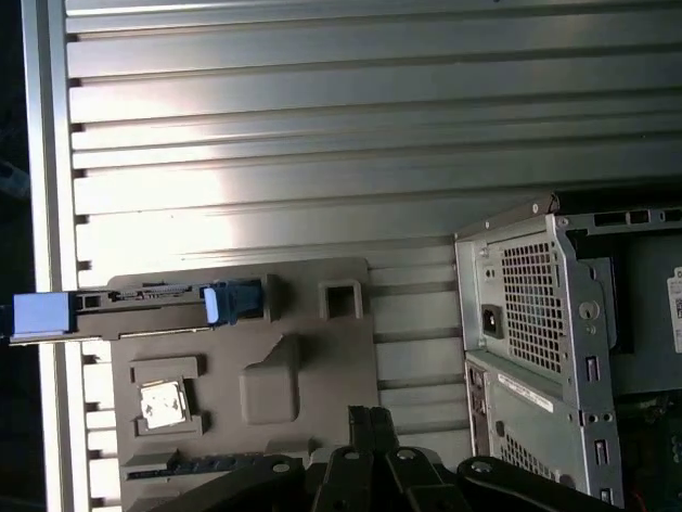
How far is point [53, 58] located from the disk at [158, 307]?
approx. 0.298 m

How far is point [514, 103] located from point [552, 346]?
approx. 0.233 m

How far is point [11, 164] located from point [629, 61]?
approx. 1.397 m

How far is point [215, 104] located from point [100, 268]?
approx. 0.172 m

Checking: how far is point [552, 346] from my camera right now?
approx. 0.245 m

distance camera point [215, 104]
approx. 0.373 m

Can you tell me which is farther away, the disk at [158, 307] or point [11, 164]?
point [11, 164]

